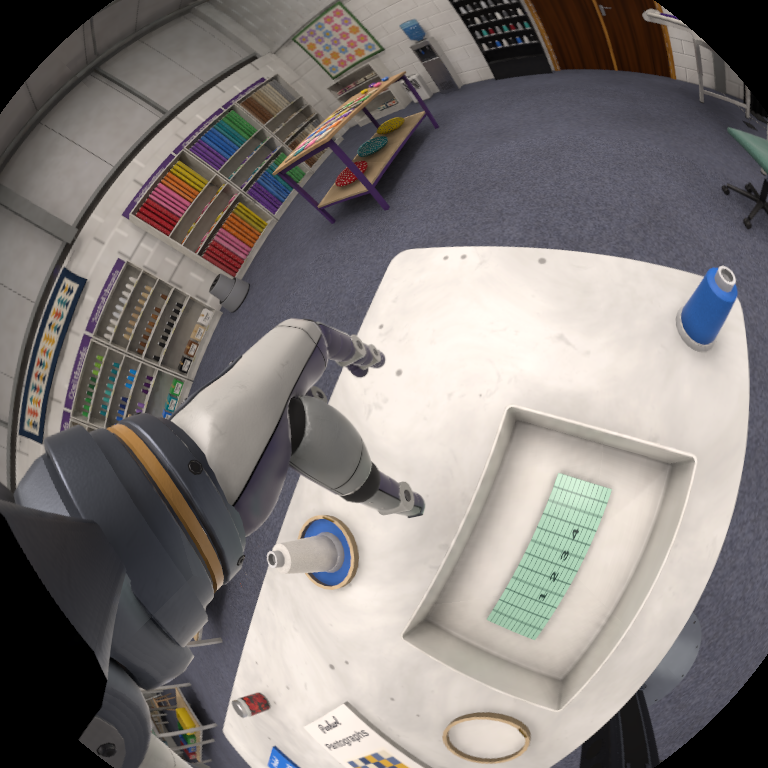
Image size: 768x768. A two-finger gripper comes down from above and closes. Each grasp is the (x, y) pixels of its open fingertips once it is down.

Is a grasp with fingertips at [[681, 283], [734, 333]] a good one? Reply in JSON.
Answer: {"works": false, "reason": "slips"}

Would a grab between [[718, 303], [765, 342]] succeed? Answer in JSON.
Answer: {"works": false, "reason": "finger_hits_object"}

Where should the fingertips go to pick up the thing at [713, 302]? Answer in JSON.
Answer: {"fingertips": [[690, 278], [741, 313]]}

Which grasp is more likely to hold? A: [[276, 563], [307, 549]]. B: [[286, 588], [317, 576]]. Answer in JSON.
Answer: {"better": "A", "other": "misses"}

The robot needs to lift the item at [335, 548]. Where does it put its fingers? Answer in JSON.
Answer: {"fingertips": [[286, 529], [295, 584]]}

